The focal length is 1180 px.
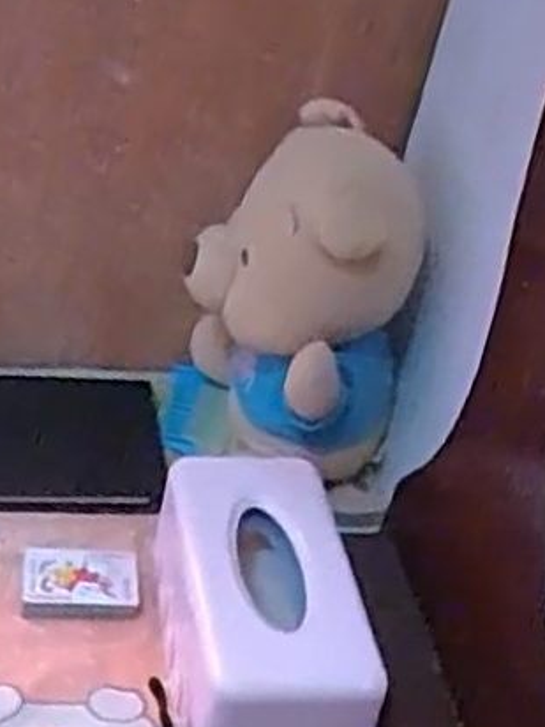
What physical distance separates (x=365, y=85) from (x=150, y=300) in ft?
0.867

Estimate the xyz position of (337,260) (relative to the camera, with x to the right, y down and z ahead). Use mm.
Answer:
(43, -69, 845)

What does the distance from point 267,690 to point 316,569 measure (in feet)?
0.384

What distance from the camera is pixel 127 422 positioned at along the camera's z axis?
109.1cm

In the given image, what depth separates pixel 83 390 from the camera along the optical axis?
3.594 feet

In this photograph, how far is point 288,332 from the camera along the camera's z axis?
91.1 centimetres

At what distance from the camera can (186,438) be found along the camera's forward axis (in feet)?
3.514

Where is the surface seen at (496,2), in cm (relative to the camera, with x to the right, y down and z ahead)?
(15.1, -24.5, 89.1)

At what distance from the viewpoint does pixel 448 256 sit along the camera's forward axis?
3.079 feet

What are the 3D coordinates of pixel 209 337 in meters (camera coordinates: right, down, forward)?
(-0.060, -0.023, 1.109)

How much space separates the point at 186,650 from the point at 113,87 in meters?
0.455

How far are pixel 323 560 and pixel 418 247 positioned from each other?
0.245m

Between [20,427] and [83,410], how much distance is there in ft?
0.201

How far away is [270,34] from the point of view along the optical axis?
1004 mm

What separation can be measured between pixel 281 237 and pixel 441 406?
233 millimetres

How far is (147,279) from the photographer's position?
3.641 feet

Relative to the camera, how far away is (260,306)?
0.922 metres

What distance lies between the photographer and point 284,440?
1.000 meters
